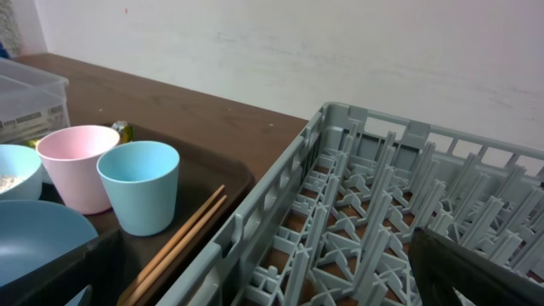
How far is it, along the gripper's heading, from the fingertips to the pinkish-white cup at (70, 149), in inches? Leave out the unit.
8
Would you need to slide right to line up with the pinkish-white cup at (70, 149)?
no
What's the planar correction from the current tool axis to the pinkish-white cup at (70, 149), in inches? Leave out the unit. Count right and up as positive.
(-9, -2)
